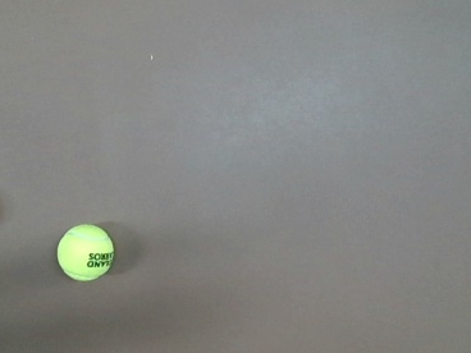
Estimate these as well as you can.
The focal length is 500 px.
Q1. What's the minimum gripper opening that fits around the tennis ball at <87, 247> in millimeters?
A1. I'd put it at 65 millimetres.

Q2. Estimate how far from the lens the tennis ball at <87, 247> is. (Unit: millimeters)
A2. It's about 591 millimetres away.

